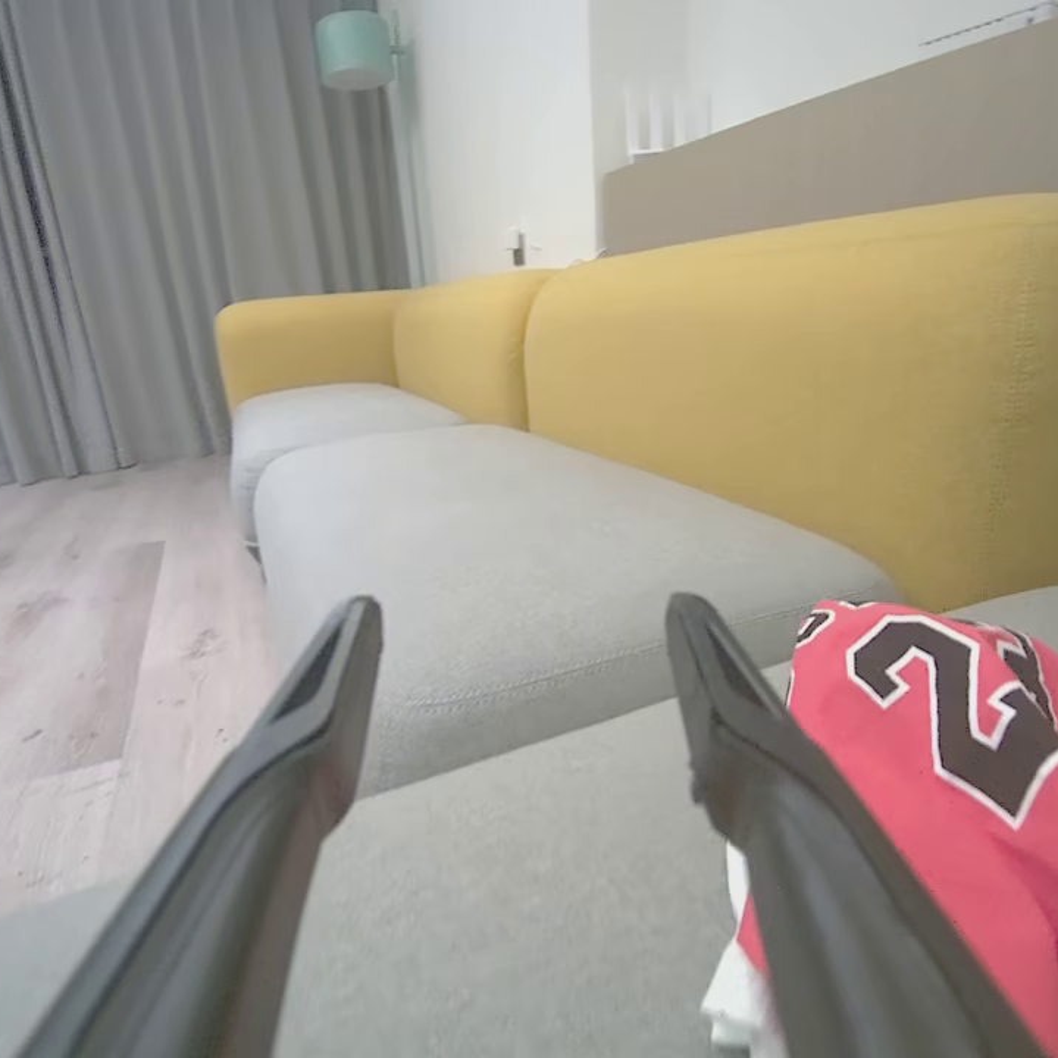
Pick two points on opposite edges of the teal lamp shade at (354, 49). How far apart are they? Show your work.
Physical size ≈ 28.9 cm
Edge pixels: (316, 53), (394, 46)
Size in the image = √((394 - 316)² + (53 - 46)²) = 78 px
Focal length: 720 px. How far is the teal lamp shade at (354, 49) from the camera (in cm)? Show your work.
Distance = focal length × physical size / size in the image = 720 × 28.9 / 78 = 266.8 cm
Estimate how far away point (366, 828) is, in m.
0.347
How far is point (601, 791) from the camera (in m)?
0.352
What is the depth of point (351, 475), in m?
1.116
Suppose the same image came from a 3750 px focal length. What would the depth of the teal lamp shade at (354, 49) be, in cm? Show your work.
Distance = focal length × physical size / size in the image = 3750 × 28.9 / 78 = 1389.4 cm
